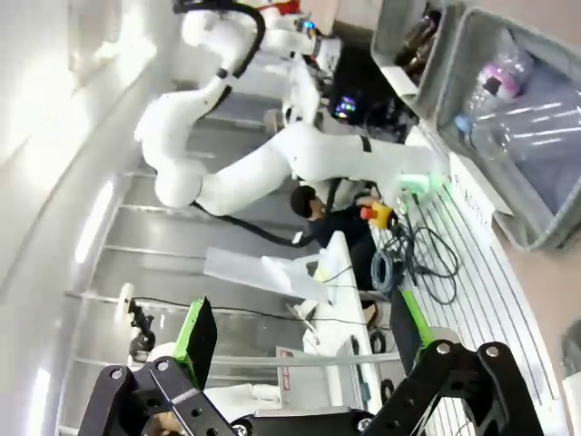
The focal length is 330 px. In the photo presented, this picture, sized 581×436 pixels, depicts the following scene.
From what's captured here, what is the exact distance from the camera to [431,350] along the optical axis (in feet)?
0.328

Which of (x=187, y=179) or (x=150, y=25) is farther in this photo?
(x=150, y=25)

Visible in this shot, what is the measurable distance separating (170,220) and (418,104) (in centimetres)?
306.5

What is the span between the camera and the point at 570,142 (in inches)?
11.56

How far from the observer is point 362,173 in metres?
0.830

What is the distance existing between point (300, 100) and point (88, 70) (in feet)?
5.611

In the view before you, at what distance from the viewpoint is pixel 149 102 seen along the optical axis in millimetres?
3775

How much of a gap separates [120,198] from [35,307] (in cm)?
166.5

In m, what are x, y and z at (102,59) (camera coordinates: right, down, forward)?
(-1.593, -1.387, 2.227)

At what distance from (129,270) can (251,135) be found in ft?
9.082

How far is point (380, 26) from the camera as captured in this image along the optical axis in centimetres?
67.2

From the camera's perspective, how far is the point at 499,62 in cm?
38.4

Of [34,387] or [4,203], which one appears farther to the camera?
[34,387]

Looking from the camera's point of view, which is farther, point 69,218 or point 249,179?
point 69,218

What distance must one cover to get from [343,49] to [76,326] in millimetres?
2783

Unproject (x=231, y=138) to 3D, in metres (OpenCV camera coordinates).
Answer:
(-0.830, -1.203, 4.519)

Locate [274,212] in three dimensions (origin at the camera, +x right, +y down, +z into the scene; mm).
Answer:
(-180, -130, 3704)

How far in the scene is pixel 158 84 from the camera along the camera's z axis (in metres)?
3.980

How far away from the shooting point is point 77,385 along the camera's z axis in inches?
76.48

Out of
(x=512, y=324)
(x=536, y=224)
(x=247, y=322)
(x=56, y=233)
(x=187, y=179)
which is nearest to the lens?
(x=536, y=224)

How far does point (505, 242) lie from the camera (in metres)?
0.417

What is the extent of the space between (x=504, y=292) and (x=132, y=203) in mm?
3391

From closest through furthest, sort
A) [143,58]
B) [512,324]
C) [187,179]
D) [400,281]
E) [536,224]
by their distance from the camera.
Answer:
[536,224]
[512,324]
[187,179]
[400,281]
[143,58]
